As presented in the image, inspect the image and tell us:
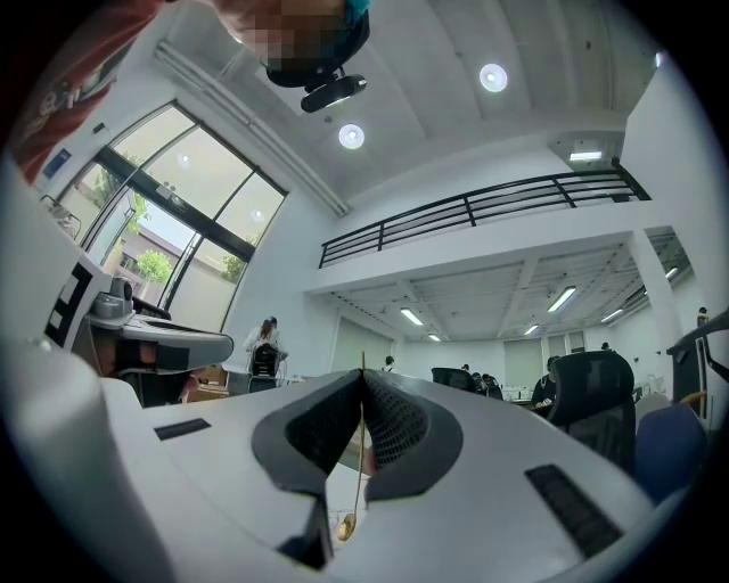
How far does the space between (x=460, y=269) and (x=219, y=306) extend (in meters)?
3.594

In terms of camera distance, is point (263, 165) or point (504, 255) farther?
point (263, 165)

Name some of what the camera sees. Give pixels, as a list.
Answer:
- spoon (349, 525)

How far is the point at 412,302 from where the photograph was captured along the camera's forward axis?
3.642 metres

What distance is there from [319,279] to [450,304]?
109.96 inches

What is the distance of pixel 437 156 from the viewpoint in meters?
2.863

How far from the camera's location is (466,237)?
6.081 ft

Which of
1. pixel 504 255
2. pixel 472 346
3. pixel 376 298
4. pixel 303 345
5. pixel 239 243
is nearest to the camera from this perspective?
pixel 504 255

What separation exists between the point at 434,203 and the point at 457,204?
36.6 centimetres

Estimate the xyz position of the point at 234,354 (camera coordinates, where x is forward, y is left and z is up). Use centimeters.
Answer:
(206.1, 192.0, -97.0)

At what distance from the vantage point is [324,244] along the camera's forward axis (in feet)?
12.761

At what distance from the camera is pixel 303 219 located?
11.661 ft

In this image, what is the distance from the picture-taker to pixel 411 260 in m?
2.185

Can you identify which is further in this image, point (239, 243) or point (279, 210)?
point (279, 210)

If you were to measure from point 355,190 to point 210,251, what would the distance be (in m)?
3.466

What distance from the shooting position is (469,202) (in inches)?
85.81

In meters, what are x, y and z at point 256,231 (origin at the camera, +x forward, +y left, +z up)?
(2.917, 2.101, 1.102)

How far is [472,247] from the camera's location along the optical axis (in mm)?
1775
